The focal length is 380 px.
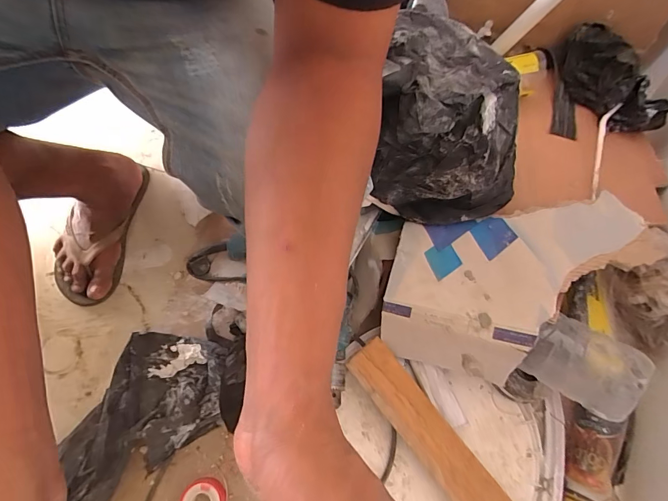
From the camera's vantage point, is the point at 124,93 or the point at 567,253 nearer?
the point at 124,93

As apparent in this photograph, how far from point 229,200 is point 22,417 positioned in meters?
0.20

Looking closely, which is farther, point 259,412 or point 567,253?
point 567,253

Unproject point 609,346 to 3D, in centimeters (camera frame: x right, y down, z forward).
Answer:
(31.8, 11.1, 44.5)

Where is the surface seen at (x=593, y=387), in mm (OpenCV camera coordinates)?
(290, 153, 428)

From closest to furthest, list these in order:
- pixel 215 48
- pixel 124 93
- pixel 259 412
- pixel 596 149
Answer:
pixel 259 412
pixel 215 48
pixel 124 93
pixel 596 149

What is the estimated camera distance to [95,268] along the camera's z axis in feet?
1.85

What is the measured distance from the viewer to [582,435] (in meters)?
0.49

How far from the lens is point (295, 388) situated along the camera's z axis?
0.19 meters

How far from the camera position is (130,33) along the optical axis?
0.34 m

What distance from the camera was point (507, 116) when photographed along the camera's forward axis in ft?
1.62

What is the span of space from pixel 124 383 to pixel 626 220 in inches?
27.53

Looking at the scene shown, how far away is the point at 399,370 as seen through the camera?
1.646 ft

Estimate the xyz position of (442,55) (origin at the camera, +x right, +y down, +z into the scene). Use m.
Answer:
(0.128, -0.231, 0.455)

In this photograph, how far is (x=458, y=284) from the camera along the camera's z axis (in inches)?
19.19

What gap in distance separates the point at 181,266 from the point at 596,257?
583 millimetres

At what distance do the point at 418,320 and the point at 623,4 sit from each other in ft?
2.00

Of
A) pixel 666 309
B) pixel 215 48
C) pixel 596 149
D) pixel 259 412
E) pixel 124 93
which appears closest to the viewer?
pixel 259 412

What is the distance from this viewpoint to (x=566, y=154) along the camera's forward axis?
0.61 metres

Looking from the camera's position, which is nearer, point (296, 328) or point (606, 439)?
point (296, 328)

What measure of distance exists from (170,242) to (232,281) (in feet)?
0.45

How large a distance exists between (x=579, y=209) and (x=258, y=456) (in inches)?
20.86

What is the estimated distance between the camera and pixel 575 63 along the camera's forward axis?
64.8 centimetres
